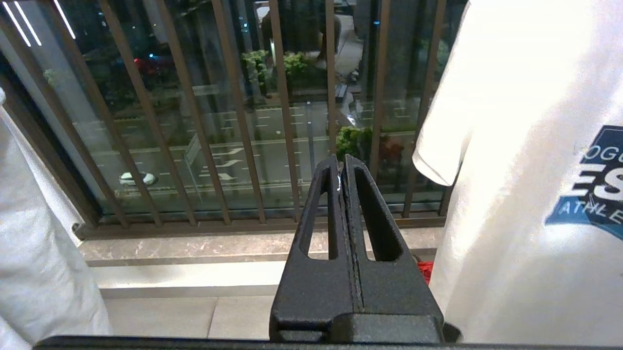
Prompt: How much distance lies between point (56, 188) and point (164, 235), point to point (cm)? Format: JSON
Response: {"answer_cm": 39.5}

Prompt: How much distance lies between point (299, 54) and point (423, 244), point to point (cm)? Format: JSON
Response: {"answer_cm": 75.2}

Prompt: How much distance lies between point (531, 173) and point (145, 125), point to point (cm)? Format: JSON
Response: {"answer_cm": 96.9}

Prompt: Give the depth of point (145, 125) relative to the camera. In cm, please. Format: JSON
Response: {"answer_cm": 95.0}

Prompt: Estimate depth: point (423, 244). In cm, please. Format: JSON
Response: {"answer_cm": 110.4}

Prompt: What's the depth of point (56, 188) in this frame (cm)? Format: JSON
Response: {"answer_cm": 109.3}

